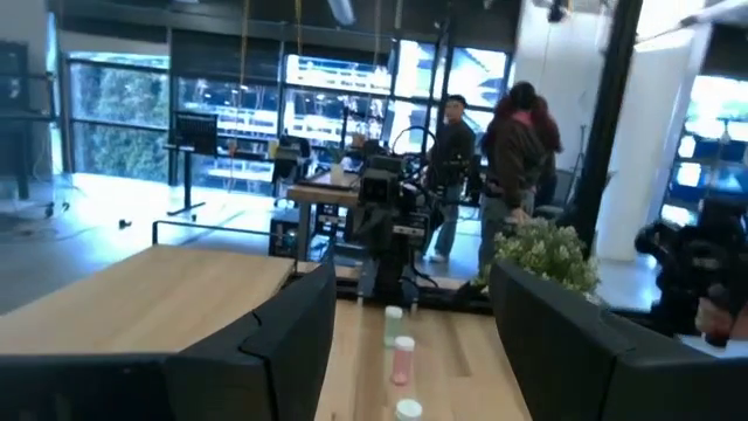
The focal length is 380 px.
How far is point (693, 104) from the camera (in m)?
4.10
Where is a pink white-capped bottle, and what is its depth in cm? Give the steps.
Position in the image: (403, 340)
Opposite edges: (399, 385), (405, 336)
Size in the image = √((405 - 399)² + (385 - 336)²) = 49 px
Real size ≈ 7.0 cm
Distance = focal length · real size / size in the image = 380 · 7.0 / 49 = 54.3 cm
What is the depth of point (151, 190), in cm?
439.4
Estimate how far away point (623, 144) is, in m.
4.17
